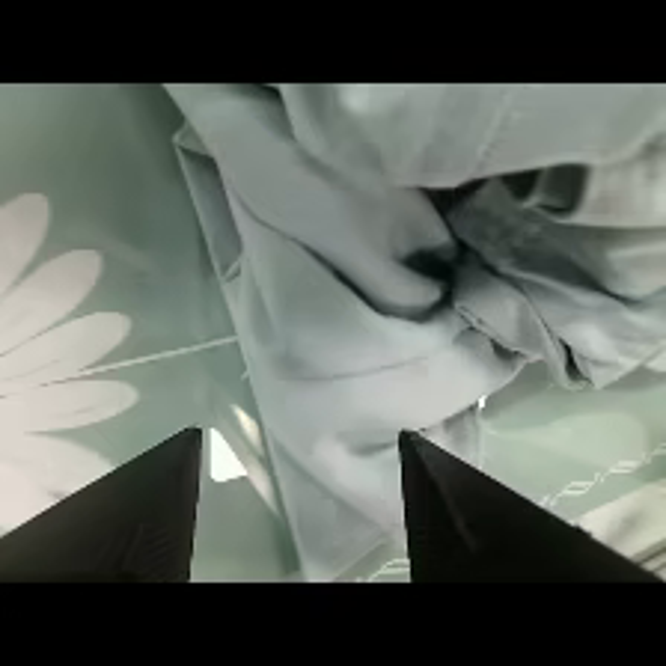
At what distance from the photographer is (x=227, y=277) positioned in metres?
0.208

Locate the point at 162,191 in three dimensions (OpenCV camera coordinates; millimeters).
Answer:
(-40, -41, 192)

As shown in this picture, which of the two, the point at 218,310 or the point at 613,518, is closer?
the point at 218,310

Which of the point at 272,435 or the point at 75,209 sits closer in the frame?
the point at 75,209

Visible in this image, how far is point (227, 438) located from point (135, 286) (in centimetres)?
5.8

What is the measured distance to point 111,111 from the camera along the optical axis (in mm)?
180

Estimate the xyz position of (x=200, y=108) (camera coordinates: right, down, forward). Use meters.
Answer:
(-0.027, -0.059, 0.179)

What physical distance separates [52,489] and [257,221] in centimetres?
9.3

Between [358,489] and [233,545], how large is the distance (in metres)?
0.047

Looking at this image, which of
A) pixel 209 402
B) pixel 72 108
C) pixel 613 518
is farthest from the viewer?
pixel 613 518

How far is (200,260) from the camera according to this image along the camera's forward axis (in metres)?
0.203

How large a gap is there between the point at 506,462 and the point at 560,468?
40mm

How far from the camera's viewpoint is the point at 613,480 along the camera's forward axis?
1.177 ft

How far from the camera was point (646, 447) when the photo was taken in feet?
1.194

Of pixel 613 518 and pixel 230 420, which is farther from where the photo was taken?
pixel 613 518

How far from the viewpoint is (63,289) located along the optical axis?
185mm

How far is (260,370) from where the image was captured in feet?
0.721

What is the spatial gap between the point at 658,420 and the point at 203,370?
0.257m

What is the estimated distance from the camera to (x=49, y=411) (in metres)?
0.191

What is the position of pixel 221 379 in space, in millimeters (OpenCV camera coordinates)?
(-27, 10, 216)

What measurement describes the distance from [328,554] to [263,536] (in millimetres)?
31

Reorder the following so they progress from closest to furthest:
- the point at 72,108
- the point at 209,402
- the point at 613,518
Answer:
the point at 72,108 < the point at 209,402 < the point at 613,518

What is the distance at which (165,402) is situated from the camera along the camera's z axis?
0.209 m
